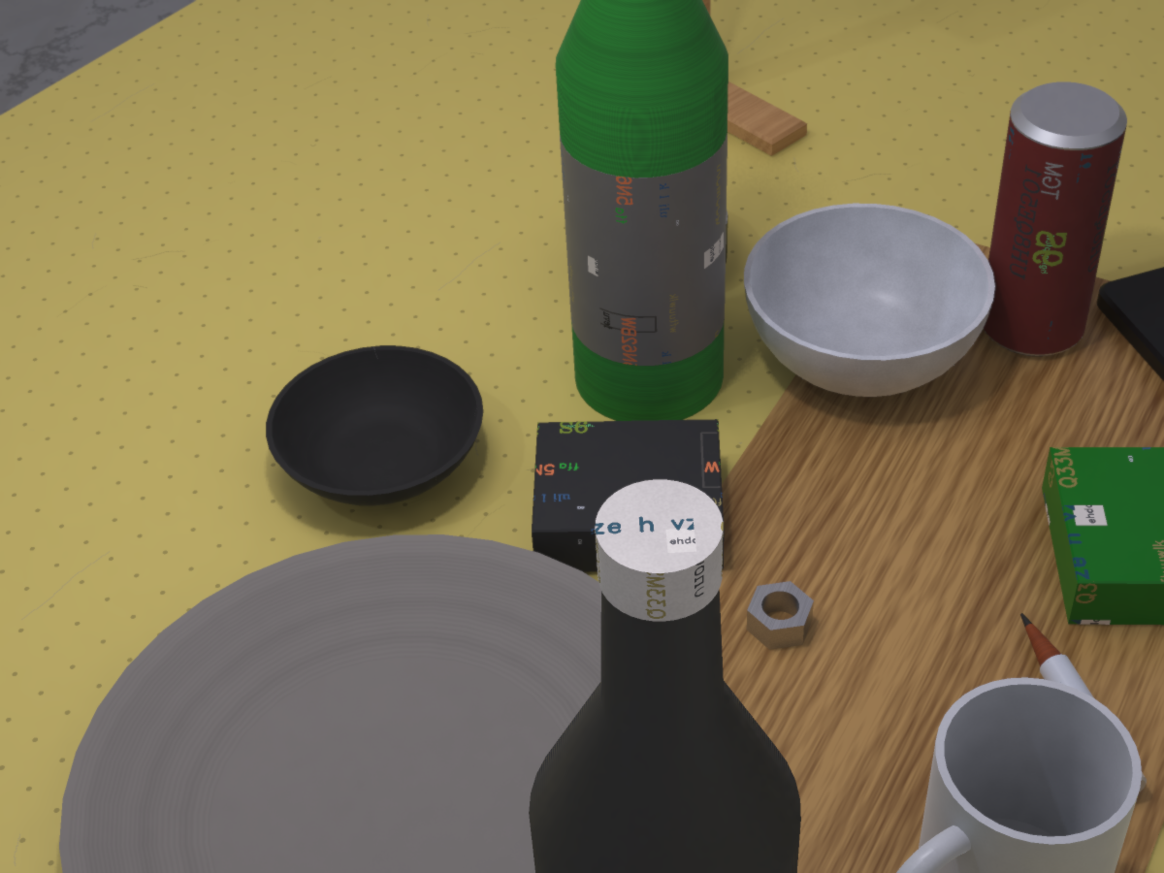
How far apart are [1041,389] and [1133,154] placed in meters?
0.218

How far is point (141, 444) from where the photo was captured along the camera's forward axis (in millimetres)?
881

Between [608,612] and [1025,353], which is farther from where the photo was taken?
[1025,353]

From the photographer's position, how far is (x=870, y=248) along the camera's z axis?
920mm

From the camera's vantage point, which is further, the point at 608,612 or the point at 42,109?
the point at 42,109

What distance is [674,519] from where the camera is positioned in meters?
0.414

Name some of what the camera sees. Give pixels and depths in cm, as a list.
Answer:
- bowl [374,424]: 87.8 cm
- nut [784,602]: 77.8 cm

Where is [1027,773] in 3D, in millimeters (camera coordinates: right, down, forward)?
(170, 129, 673)

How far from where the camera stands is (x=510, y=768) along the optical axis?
72.4cm

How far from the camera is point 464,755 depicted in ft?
2.394

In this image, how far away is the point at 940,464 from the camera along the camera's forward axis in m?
0.844

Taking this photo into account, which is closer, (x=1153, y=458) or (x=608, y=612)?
(x=608, y=612)

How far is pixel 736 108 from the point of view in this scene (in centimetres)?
105.1

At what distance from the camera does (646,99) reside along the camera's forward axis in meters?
0.744

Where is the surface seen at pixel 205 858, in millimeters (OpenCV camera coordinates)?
(-149, 167, 698)

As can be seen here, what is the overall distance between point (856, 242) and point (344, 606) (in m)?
0.336

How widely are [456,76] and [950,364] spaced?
0.416 metres

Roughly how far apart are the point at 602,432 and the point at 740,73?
0.363 metres
